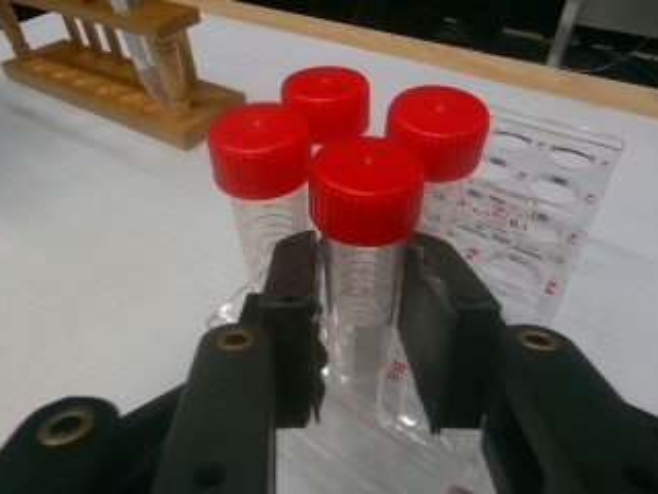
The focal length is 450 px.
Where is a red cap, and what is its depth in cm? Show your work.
Position in the image: (367, 169)
Edge pixels: (311, 191), (422, 191)
Apparent span = 422 - 311 = 111 px
True span ≈ 1.6 cm
Depth = focal length × true span / apparent span = 450 × 1.6 / 111 = 6.5 cm
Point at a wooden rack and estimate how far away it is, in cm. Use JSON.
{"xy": [79, 68], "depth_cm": 38.7}
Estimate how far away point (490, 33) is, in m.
1.523
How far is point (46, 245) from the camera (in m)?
0.253
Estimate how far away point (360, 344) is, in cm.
9.0
